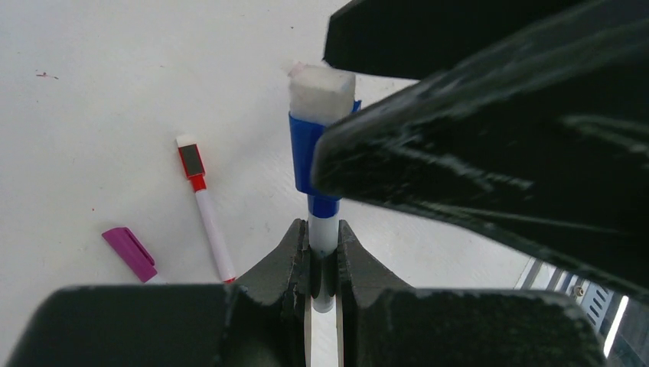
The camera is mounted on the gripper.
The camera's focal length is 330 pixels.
I want to know how far the point at 277,201 is from the camera.
(A) 123 millimetres (B) 266 millimetres
B
Note to self: check how much farther the point at 451,231 is from the camera than the point at 42,121.
(A) 48 millimetres (B) 10 millimetres (C) 22 millimetres (D) 104 millimetres
D
Kindly provide the distance between the point at 31,278 and the point at 503,234.
(A) 263 millimetres (B) 408 millimetres
A
What's the camera's distance to the point at 503,234?
(A) 98 millimetres (B) 257 millimetres (C) 61 millimetres (D) 159 millimetres
C
distance camera the point at 269,114
(A) 275 millimetres (B) 532 millimetres (C) 143 millimetres (D) 1026 millimetres
A
How far does the camera sit from the point at 171,171?
(A) 841 millimetres (B) 241 millimetres (C) 555 millimetres (D) 366 millimetres
B
is the point at 31,278 closer than 90 millimetres to the camera
(A) No (B) Yes
A
